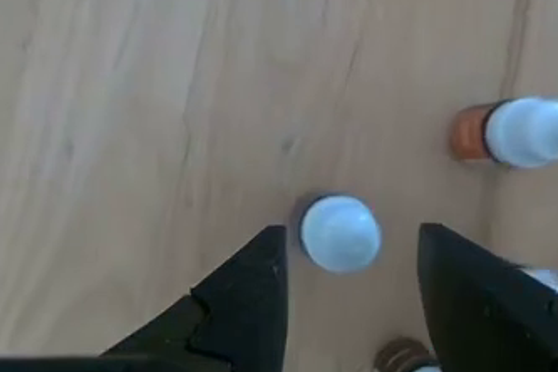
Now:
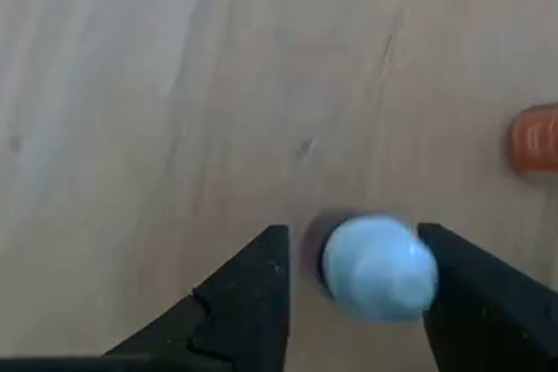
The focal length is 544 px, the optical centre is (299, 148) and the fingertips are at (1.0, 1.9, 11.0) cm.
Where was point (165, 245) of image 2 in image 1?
[183, 225]
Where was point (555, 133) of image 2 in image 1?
[477, 129]
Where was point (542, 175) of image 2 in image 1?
[473, 160]
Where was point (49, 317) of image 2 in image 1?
[98, 283]
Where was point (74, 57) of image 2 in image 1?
[110, 80]
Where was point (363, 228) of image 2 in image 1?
[326, 204]
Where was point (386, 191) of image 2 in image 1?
[353, 176]
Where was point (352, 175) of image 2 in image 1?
[326, 164]
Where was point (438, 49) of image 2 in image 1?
[393, 62]
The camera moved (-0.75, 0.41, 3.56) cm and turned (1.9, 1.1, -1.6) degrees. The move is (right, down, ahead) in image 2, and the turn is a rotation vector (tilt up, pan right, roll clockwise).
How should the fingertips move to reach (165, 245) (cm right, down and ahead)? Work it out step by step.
Match in image 1: (183, 225)
Lens distortion: small
Without the rotation = (183, 225) rotated by (-1.9, -1.1, 1.6) degrees = (169, 240)
Parallax in y = 240 − 245 = -5 px, too small to triangulate
Depth by eye ≈ 11.8 cm
Right of the camera = (x − centre x) × depth / focal length = (165 − 299) × 11.8 / 544 = -2.9 cm
Down from the camera = (y − centre y) × depth / focal length = (245 − 148) × 11.8 / 544 = 2.1 cm
Offset = (right, down, depth) − fingertips = (-2.9, 2.1, 11.8) − (1.0, 1.9, 11.0) = (-3.9, 0.2, 0.8) cm
If I closed now, would that point be between the fingertips? maybe
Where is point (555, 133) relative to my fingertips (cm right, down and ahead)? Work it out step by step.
Match in image 1: (477, 129)
Lens distortion: small
Without the rotation = (477, 129) rotated by (-1.9, -1.1, 1.6) degrees = (466, 152)
Parallax in x = 466 − 555 = -89 px
Pixels from centre = 466 − 299 = 167 px
Depth = (focal length × move right − pixels from centre × move ahead) / parallax = (544 × (-0.75) − 167 × 3.56) / (-89) = (-408 − 594.52) / (-89) = -1002.52 / (-89) = 11.3 cm
Right of the camera = (x − centre x) × depth / focal length = (555 − 299) × 11.3 / 544 = 5.3 cm
Down from the camera = (y − centre y) × depth / focal length = (133 − 148) × 11.3 / 544 = -0.3 cm
Offset = (right, down, depth) − fingertips = (5.3, -0.3, 11.3) − (1.0, 1.9, 11.0) = (4.3, -2.2, 0.3) cm
If I closed now, would that point be between the fingertips? no
